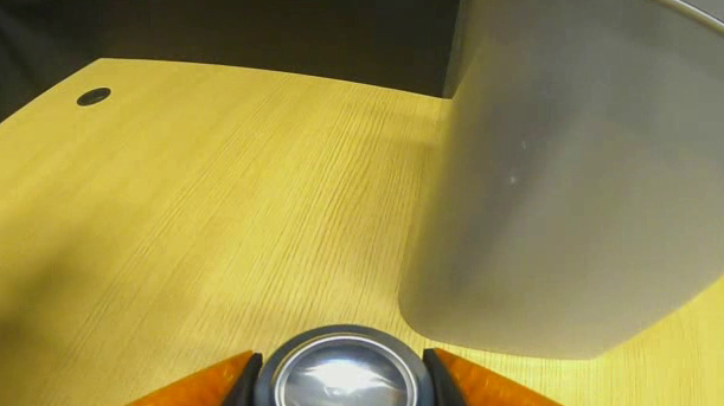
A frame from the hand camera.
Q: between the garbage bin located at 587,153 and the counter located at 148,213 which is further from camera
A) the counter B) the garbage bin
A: A
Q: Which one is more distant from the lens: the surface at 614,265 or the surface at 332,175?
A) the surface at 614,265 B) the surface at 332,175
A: B
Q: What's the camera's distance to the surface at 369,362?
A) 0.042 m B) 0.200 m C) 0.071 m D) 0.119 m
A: D
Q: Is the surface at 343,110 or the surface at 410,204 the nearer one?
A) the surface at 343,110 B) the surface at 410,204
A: B
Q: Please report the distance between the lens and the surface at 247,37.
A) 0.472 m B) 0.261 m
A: A
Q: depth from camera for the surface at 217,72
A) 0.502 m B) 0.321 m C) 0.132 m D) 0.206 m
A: A
